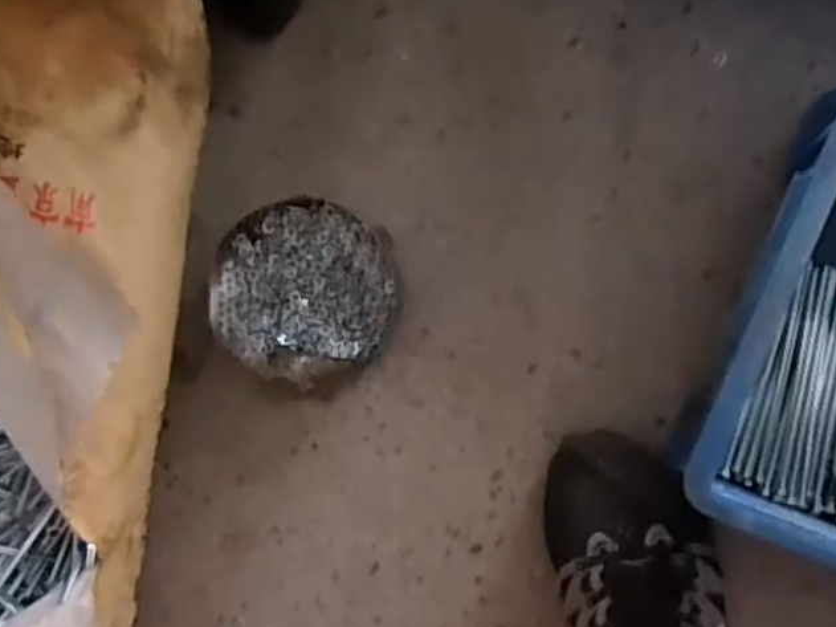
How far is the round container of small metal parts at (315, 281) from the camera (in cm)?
63.7
